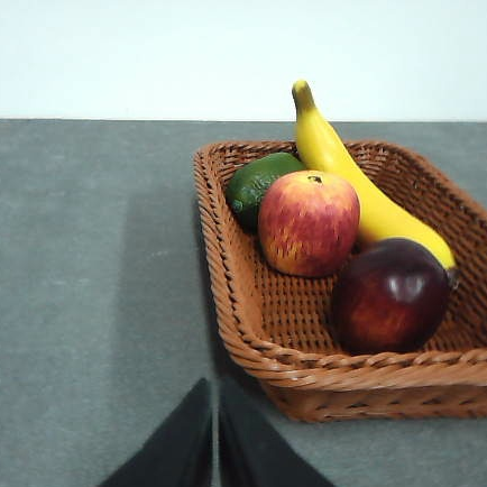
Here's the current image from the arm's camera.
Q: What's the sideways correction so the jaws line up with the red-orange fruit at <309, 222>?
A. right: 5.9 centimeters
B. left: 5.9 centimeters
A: A
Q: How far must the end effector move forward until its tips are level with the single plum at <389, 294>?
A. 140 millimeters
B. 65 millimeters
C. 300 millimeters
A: A
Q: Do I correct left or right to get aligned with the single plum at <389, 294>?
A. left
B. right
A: B
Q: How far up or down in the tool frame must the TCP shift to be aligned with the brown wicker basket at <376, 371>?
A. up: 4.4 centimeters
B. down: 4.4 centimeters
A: B
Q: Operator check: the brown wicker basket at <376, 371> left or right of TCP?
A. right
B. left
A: A
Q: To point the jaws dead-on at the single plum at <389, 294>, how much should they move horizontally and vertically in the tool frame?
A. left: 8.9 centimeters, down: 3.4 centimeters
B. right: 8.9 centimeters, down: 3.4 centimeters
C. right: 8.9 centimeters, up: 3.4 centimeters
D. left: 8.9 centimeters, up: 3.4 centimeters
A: B
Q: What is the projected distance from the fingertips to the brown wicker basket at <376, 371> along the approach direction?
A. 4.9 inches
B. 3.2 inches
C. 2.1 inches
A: B
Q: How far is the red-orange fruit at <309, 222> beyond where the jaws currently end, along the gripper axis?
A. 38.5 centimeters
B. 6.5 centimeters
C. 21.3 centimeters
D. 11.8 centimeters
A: C
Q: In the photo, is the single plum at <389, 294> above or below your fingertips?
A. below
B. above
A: B
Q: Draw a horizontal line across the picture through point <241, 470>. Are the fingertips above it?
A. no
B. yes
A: B
